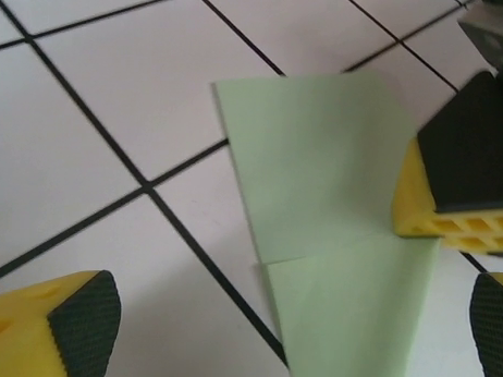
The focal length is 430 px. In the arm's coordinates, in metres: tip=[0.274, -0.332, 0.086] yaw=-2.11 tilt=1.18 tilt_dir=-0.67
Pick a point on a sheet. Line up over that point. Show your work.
Sheet: pixel (313, 177)
Where the gripper would land: (227, 366)
Offset right in the picture ≈ 0.034 m
Offset up in the picture ≈ 0.086 m
Picture right, in the arm's axes = (cos(yaw), sin(yaw)) = (cos(-2.11), sin(-2.11)) = (-0.513, -0.858)
Picture up, in the arm's axes = (-sin(yaw), cos(yaw)) = (0.858, -0.513)
Move = offset right * picture right + offset up * picture up = 0.034 * (-0.513, -0.858) + 0.086 * (0.858, -0.513) = (0.056, -0.073) m
New position = tip + move = (0.274, -0.332) + (0.056, -0.073) = (0.330, -0.405) m
Distance to move = sqrt(0.056^2 + (-0.073)^2) = 0.092 m
Lined up before the move (within 0.02 m)? 0.092 >= 0.02, so no
